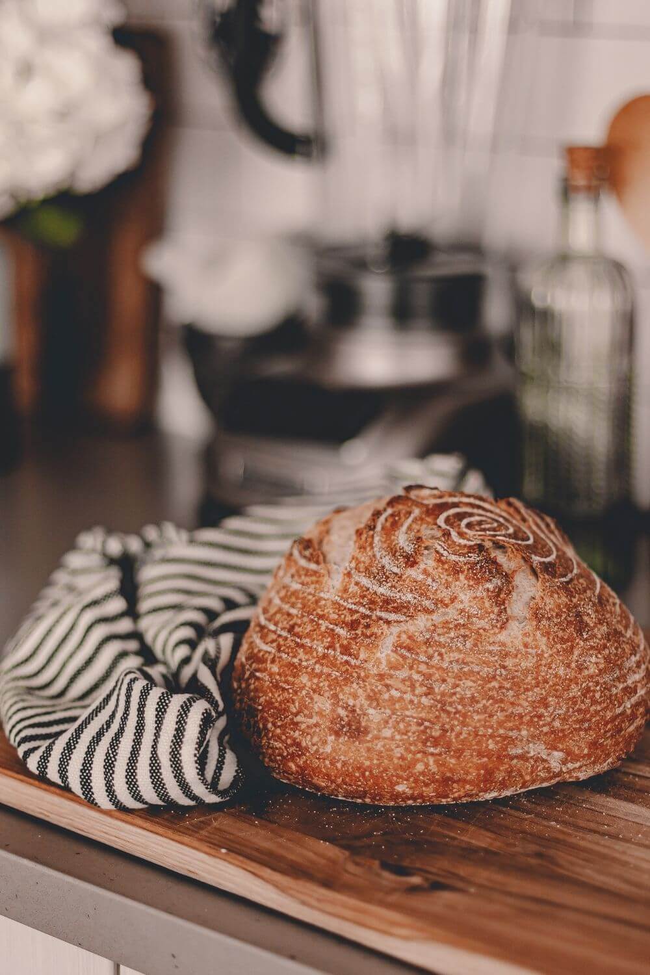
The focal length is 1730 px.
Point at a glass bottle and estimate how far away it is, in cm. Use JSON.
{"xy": [577, 360], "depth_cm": 117.6}
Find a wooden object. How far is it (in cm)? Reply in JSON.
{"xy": [97, 288], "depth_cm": 147.1}
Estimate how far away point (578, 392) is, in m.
1.172
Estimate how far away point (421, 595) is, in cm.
90.4
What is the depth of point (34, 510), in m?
1.289
